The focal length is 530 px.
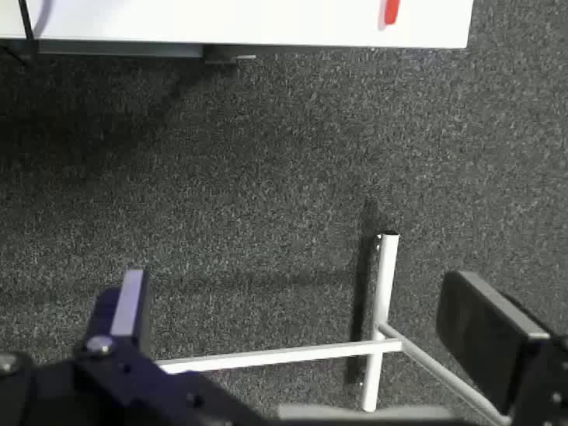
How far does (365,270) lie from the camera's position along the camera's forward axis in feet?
5.318

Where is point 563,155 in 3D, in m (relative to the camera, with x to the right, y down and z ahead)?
(0.833, -0.171, 1.797)

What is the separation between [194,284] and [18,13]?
3.327 feet

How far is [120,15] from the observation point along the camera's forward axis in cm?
51.2

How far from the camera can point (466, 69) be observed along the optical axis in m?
1.579

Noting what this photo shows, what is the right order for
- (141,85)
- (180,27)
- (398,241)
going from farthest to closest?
(398,241), (141,85), (180,27)

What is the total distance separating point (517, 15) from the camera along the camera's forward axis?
160.0 centimetres

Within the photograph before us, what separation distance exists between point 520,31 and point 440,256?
664mm

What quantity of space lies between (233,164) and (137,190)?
25.7 cm

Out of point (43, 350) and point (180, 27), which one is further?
point (43, 350)

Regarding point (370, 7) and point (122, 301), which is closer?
point (122, 301)

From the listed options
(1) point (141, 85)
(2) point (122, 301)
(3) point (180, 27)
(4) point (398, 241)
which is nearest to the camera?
(2) point (122, 301)

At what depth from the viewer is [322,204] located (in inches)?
59.29

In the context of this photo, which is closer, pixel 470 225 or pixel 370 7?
pixel 370 7

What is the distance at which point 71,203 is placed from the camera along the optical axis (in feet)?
4.012

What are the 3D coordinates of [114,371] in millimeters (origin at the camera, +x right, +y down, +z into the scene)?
(-33, 31, 101)

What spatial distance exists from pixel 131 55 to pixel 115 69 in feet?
0.163

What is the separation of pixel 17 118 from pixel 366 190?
93.8 centimetres

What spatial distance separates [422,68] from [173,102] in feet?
2.257

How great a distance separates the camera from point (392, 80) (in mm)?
1495

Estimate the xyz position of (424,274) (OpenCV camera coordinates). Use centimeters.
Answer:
(41.5, 18.7, 170.6)

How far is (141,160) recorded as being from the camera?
1.267 m

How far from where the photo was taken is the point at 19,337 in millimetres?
1252
